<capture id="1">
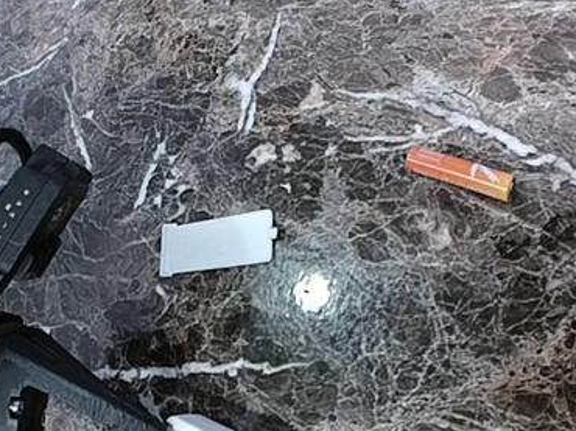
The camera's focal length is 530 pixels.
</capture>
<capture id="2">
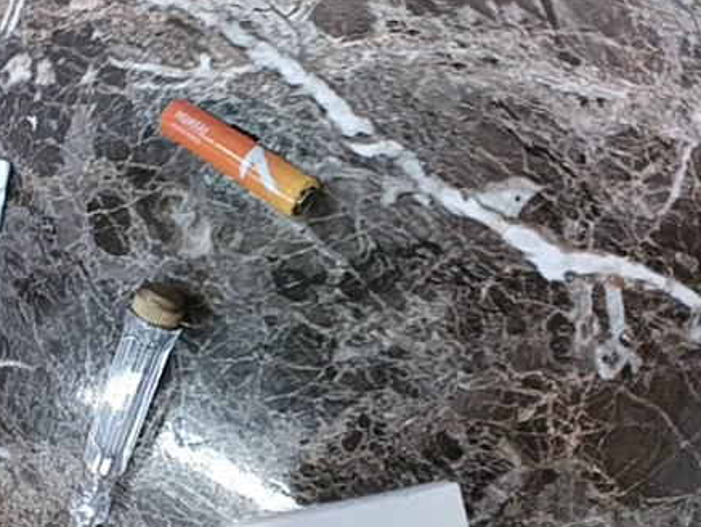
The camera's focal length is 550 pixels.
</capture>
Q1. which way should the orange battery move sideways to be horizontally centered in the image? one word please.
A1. right

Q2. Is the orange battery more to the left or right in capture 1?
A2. right

